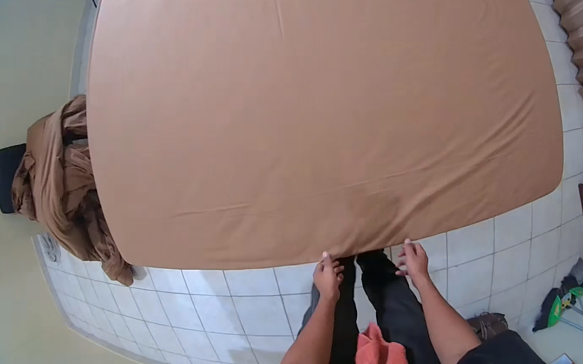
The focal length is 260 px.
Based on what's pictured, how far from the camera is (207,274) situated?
1373mm

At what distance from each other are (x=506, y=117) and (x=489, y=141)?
0.098m

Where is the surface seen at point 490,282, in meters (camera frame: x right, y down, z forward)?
(1.108, 0.622, 1.102)

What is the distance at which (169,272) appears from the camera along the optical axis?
4.671 feet

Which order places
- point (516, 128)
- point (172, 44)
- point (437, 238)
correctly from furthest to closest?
point (437, 238), point (172, 44), point (516, 128)

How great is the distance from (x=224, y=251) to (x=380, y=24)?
2.703ft

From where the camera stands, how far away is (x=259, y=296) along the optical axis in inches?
53.23

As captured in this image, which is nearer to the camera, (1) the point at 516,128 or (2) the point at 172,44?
(1) the point at 516,128

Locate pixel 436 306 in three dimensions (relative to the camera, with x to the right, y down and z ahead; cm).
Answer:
(31.4, 29.4, 47.8)

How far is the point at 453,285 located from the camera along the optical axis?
3.756 feet

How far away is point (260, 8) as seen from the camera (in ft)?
2.129

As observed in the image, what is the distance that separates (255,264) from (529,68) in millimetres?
1079

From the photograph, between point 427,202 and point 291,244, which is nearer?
point 427,202

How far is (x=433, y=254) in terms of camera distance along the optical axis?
3.902ft

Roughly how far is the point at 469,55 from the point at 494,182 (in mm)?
383

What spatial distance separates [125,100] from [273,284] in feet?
3.650

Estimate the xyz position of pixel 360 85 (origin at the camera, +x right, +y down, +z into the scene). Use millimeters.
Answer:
(175, -251, 629)

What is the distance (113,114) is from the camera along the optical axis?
0.827 metres

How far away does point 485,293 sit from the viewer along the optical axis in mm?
1116

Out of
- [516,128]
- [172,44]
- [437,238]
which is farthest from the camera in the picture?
[437,238]

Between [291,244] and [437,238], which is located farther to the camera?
[437,238]

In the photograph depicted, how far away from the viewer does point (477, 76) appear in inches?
21.61

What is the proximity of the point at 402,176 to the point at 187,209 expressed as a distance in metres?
0.656
